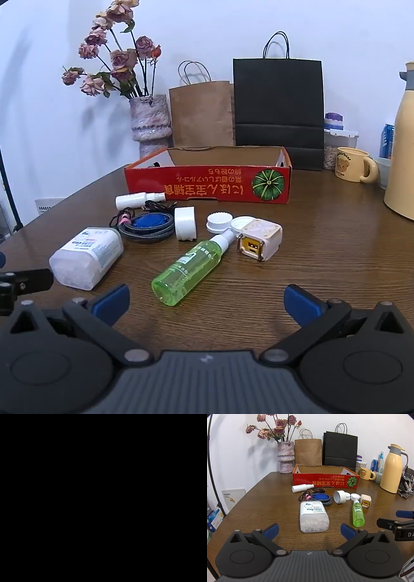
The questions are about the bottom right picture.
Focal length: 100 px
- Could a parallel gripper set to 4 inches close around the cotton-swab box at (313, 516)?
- Yes
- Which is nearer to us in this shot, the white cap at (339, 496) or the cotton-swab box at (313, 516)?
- The cotton-swab box
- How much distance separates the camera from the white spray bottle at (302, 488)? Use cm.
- 40 centimetres
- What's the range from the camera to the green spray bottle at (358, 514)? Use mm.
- 234 millimetres
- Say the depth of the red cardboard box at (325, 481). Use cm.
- 44 centimetres
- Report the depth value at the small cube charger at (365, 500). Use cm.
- 31 centimetres
